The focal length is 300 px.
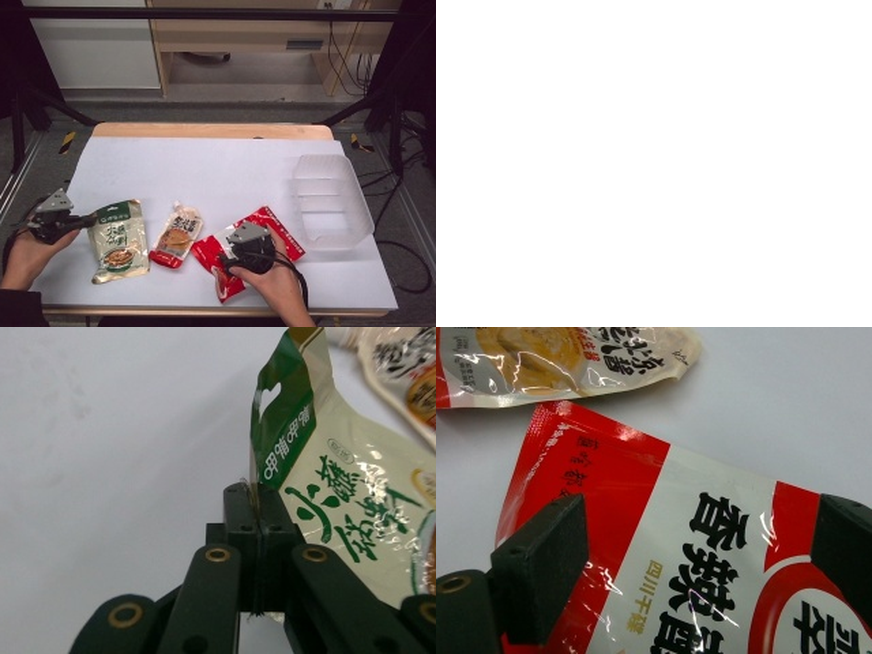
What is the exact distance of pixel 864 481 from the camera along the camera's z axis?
0.156m

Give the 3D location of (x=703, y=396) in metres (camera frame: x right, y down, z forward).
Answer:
(0.030, -0.058, 0.178)

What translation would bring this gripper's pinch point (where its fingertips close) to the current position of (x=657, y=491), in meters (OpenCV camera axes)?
(-0.015, -0.006, 0.016)

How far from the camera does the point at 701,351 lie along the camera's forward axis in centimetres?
19.8

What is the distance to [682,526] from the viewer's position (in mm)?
124

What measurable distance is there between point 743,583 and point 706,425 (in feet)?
0.291

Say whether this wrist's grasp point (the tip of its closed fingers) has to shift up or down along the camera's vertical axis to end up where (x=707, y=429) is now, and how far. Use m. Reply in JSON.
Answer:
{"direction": "up", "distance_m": 0.040}

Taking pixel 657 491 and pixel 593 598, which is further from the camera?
pixel 657 491

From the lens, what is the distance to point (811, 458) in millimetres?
161

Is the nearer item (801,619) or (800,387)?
(801,619)

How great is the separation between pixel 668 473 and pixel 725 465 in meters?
0.034

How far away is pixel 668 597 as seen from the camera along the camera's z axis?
0.363ft

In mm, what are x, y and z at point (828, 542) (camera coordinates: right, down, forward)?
(52, 15, 83)

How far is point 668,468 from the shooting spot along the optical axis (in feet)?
0.459

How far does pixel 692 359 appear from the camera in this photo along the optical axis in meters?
0.175

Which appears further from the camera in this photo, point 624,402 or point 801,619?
point 624,402

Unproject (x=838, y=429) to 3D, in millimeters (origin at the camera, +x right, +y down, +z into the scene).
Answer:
(114, -37, 174)

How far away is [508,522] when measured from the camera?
11.2 cm

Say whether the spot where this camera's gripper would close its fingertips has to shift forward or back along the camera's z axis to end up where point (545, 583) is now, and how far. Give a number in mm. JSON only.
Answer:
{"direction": "back", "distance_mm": 45}

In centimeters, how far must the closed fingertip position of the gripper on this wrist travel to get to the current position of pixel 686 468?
3.8

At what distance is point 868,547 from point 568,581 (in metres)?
0.076

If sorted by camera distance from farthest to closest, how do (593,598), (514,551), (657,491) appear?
(657,491), (593,598), (514,551)

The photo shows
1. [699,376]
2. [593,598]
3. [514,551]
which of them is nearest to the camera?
[514,551]

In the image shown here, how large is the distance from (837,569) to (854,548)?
10 mm

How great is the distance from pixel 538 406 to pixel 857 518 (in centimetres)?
13.7

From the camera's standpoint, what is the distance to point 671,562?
0.383ft

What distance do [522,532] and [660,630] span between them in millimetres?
62
